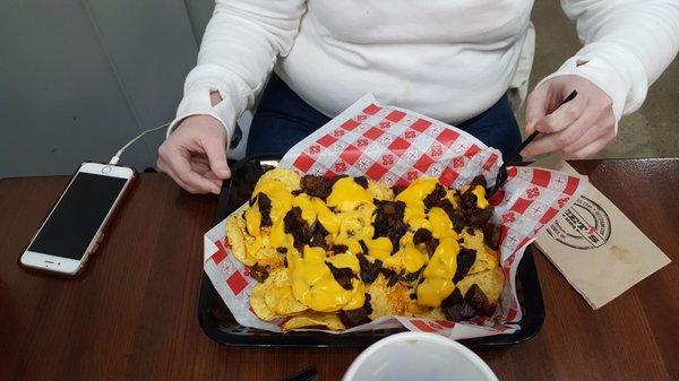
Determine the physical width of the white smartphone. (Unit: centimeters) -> My estimate is 5.8 cm.
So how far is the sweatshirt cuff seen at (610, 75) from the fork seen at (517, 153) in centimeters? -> Roughly 12.4 cm in a straight line.
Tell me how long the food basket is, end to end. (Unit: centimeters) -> I'd put the food basket at 30.2 cm.
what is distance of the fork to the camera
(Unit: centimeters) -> The depth is 67.3 cm.
